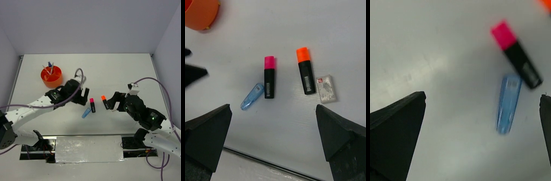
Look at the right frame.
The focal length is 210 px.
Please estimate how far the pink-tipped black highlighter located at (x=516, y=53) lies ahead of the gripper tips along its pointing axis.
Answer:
0.126 m
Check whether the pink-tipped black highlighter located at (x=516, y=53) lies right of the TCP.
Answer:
Yes
